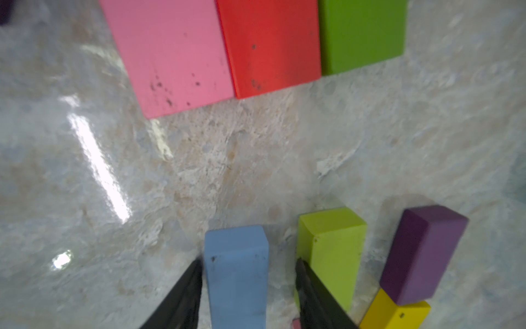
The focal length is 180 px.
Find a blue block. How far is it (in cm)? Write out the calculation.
Position in the image: (236, 270)
Edge pixels: (206, 277), (267, 277)
Size in the image = 267 - 206 = 61 px
Actual size ~ 2.7 cm
Depth = focal length * actual size / size in the image = 180 * 2.7 / 61 = 8.0 cm
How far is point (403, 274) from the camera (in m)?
0.111
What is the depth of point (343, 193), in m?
0.098
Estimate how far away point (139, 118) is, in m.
0.068
